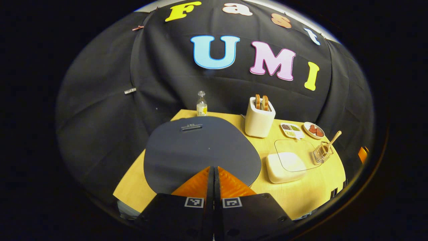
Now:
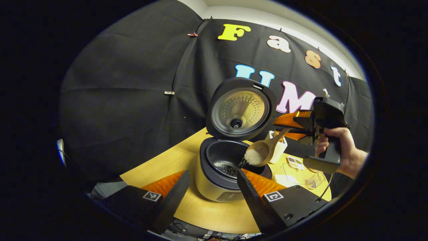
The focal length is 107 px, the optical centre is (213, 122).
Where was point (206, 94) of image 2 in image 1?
[168, 78]
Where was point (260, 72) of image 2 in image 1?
[222, 37]
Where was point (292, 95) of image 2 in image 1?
[266, 55]
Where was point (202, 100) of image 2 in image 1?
[166, 85]
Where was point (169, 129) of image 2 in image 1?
[146, 127]
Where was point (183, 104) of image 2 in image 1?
[149, 96]
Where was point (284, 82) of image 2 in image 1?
[253, 42]
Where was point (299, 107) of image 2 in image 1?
[279, 66]
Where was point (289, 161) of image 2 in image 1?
[283, 129]
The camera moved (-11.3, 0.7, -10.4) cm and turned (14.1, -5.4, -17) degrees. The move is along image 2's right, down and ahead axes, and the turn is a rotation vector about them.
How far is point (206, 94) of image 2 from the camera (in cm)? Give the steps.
In image 1: (168, 78)
Lens distortion: too large to triangulate
Depth by eye ~ 86.7 cm
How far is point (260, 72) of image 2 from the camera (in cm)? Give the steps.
In image 1: (222, 37)
Lens distortion: too large to triangulate
Depth by eye ~ 72.4 cm
